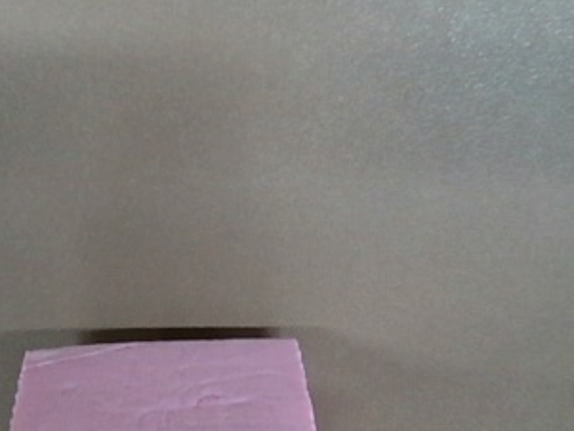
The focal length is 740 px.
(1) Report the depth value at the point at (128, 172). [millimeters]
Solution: 177 millimeters.
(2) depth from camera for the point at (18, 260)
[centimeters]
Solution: 17.9 centimeters.
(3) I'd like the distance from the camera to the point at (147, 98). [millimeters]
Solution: 174 millimeters.
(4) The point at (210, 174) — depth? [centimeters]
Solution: 17.8 centimeters.
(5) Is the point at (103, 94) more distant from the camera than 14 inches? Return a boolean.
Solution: False
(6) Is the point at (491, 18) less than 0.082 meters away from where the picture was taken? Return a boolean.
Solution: False
